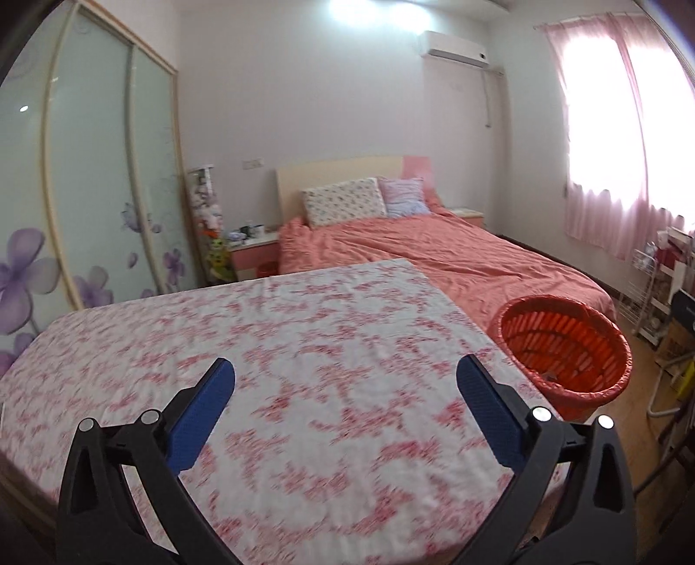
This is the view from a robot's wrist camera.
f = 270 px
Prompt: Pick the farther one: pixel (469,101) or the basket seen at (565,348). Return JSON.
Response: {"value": "pixel (469,101)"}

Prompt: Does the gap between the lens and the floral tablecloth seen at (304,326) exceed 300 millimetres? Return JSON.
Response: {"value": true}

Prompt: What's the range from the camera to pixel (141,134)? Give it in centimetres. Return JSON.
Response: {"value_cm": 122}

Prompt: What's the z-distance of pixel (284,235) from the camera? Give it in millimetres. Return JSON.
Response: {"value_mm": 1997}

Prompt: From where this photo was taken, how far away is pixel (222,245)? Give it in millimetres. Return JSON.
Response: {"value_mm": 2160}

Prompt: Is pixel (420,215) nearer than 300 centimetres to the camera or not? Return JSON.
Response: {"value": true}

